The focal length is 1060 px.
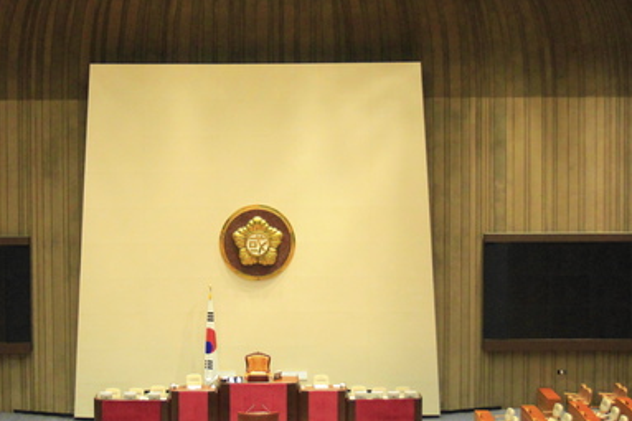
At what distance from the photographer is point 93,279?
18.7m

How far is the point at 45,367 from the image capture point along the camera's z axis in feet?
63.6

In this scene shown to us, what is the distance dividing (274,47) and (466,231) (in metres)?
4.91

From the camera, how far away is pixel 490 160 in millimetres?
19755

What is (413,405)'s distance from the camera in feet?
58.0

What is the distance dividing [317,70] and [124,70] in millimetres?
3459

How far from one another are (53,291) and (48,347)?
1.03 m

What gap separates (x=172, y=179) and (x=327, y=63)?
137 inches

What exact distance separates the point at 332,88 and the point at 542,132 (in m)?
4.03

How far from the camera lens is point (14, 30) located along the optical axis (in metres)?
19.2

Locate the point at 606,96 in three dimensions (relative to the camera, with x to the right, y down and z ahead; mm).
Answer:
(5324, -2098, 19730)

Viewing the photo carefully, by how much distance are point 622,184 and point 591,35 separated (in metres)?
2.78

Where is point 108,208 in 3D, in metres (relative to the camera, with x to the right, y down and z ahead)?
(-3.69, -0.03, 18.73)

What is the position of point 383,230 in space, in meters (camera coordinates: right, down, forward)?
(1.19, 0.35, 18.96)

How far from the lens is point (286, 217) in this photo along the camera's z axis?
18886 mm

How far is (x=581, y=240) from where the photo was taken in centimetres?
1958

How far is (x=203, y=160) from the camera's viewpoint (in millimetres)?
18837

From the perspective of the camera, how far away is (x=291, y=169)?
62.1ft
